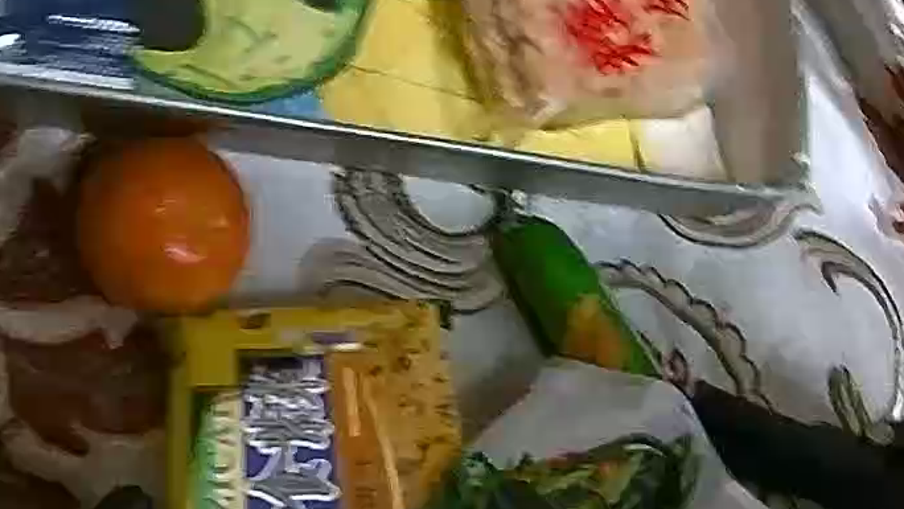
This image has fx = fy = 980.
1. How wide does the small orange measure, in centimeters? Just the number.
3.2
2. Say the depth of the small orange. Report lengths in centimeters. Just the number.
17.6
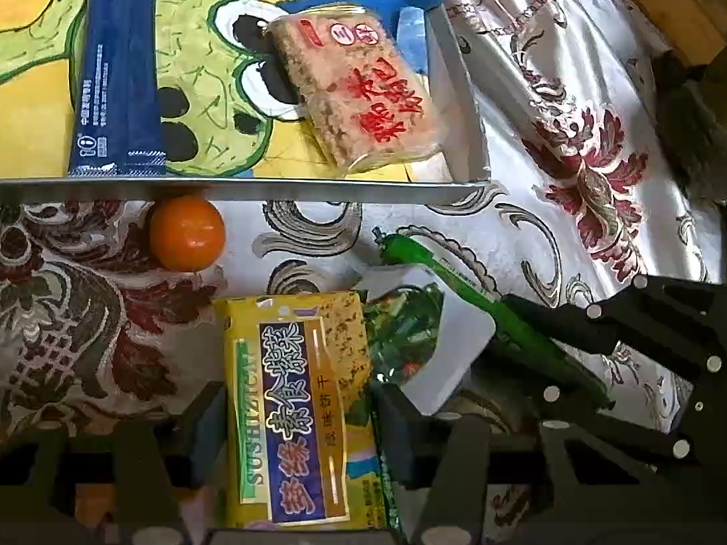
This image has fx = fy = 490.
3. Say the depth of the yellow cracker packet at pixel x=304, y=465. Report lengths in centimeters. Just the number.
13.6
